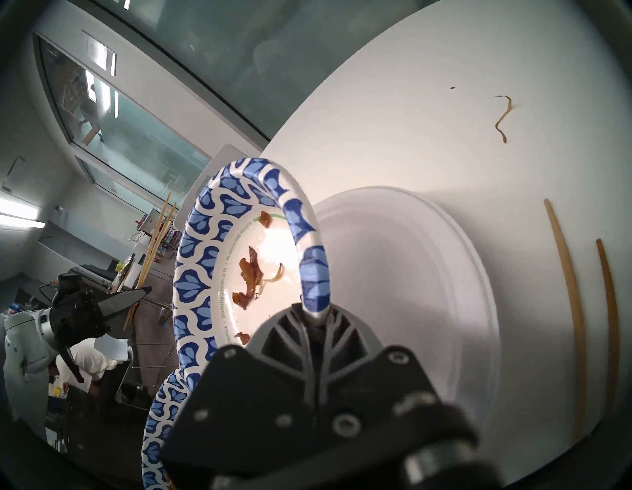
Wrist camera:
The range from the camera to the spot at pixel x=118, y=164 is 297 centimetres.
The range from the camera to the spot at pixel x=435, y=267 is 13 centimetres.
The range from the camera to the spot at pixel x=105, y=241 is 480 centimetres.
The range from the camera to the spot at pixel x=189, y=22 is 73 centimetres.
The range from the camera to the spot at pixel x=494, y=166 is 16 centimetres.
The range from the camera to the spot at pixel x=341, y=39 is 67 centimetres.
